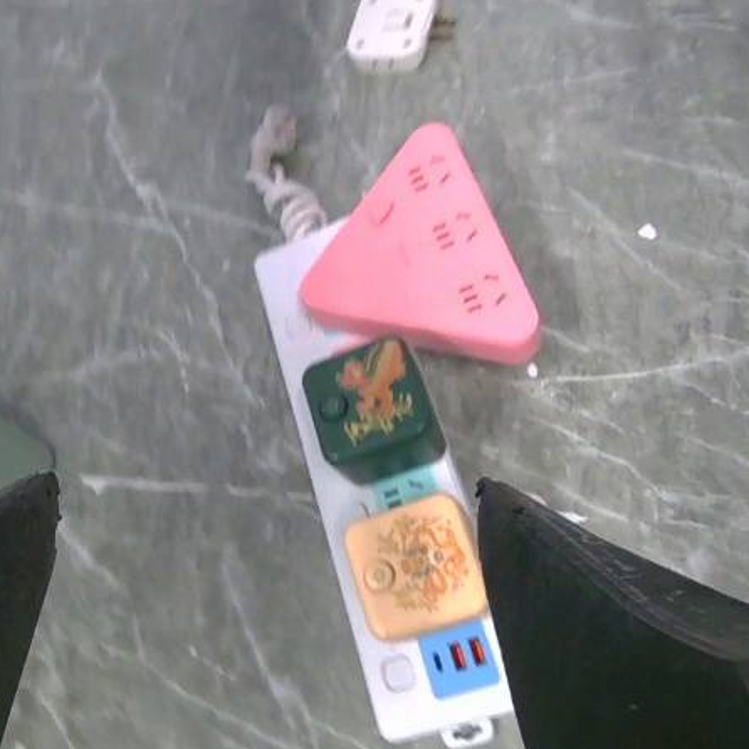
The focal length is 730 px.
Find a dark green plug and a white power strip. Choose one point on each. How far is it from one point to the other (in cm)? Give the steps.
Dark green plug: at (363, 388), depth ≈ 35.9 cm
White power strip: at (413, 712), depth ≈ 36.1 cm
Gap across the image ≈ 16.4 cm
Depth gap = 36.1 − 35.9 = 0.2 cm
Total distance = √(gap across the image² + depth gap²) = √(16.4² + 0.2²) = 16.4 cm
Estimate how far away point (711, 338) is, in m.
0.40
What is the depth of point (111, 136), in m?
0.60
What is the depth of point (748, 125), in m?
0.42
